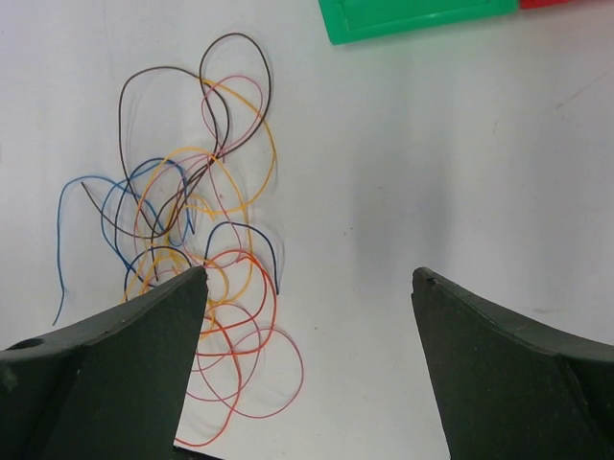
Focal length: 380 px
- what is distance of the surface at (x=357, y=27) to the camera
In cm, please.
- 25.9 centimeters
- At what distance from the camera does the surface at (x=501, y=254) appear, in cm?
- 25.7 centimeters
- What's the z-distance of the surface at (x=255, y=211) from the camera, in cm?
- 32.9 centimeters
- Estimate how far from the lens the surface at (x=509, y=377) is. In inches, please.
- 3.0 inches
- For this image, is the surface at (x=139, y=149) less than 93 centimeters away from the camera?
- yes
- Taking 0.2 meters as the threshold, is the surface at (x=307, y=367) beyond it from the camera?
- yes
